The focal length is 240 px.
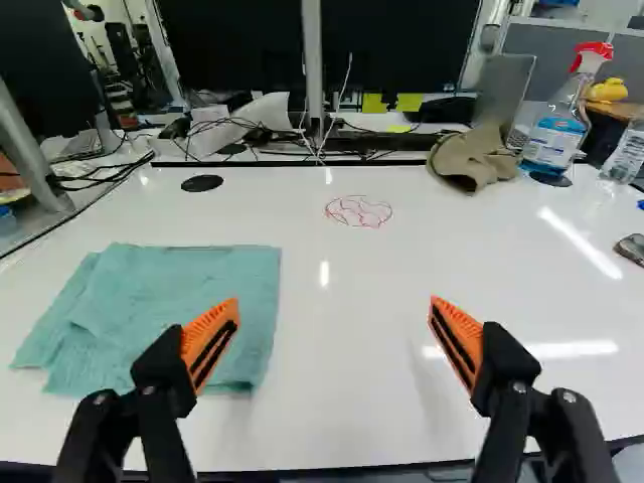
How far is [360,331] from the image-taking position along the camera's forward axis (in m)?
0.26

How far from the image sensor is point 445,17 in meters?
0.57

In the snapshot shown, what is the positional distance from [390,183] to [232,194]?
348 mm

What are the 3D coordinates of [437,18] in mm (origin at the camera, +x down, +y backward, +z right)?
(-564, -567, 258)

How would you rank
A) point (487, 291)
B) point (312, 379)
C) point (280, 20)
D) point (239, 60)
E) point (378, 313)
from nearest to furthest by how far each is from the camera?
point (312, 379), point (378, 313), point (487, 291), point (280, 20), point (239, 60)

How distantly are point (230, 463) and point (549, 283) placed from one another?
16.12 inches

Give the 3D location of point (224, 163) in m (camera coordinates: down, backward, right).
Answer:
(-0.231, -0.634, -0.281)

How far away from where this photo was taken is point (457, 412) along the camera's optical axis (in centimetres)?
19.9

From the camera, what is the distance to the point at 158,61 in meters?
4.86

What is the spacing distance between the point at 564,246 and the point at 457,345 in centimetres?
38.8

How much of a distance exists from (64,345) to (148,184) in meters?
0.40

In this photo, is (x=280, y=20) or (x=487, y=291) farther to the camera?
(x=280, y=20)

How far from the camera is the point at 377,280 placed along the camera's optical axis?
319 mm

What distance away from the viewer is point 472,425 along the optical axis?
0.19m

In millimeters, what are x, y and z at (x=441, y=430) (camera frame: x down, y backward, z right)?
(144, -189, 88)

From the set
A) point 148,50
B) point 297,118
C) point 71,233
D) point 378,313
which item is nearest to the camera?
point 378,313

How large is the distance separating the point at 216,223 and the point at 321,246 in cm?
19.2

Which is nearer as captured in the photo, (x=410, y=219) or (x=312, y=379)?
(x=312, y=379)

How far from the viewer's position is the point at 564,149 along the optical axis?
0.54 m

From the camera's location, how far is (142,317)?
0.25 metres

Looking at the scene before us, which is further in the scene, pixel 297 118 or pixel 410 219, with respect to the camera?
pixel 297 118

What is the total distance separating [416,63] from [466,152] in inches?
10.73

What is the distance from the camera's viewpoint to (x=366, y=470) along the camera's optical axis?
6.69 inches
